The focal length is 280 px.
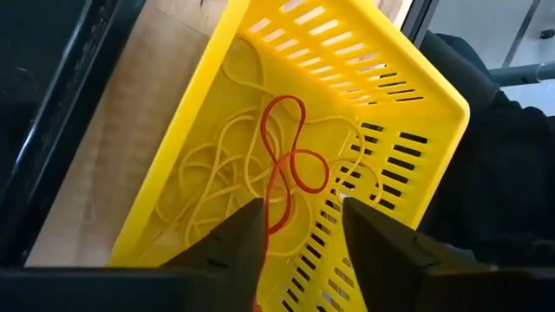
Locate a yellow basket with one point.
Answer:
(434, 113)

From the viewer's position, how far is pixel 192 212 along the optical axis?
0.421 feet

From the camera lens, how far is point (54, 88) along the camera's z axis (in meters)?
0.10

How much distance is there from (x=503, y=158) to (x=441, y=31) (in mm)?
1136

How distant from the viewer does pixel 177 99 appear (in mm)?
116

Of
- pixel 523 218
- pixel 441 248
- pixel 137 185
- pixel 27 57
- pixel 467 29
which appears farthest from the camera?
pixel 467 29

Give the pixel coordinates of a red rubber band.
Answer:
(278, 166)

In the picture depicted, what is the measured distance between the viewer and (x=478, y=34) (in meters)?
1.50

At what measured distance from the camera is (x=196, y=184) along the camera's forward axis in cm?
12.7

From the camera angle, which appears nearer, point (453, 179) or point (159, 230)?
point (159, 230)

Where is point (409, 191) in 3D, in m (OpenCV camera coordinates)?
(0.059, 0.015, 0.127)

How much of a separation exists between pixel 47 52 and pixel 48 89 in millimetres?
12

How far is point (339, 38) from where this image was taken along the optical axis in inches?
3.98

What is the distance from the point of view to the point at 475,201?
51.7 centimetres

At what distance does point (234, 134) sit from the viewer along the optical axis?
0.13m

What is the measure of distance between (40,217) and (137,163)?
3.9cm

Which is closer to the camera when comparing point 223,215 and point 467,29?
point 223,215

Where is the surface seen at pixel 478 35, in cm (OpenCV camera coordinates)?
(107.0, -66.4, 149.9)
